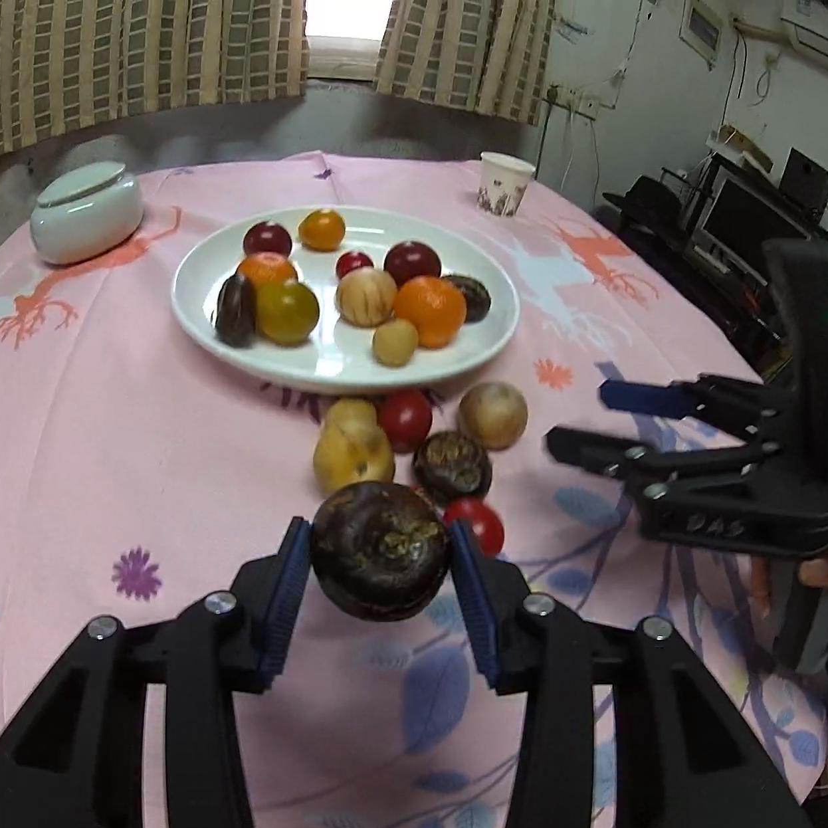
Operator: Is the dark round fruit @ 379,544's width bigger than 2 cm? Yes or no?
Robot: Yes.
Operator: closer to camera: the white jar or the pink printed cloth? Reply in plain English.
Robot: Pretty sure it's the pink printed cloth.
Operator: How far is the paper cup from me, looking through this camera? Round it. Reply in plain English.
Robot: Estimated at 42 cm.
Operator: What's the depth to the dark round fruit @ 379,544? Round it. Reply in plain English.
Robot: Around 11 cm.
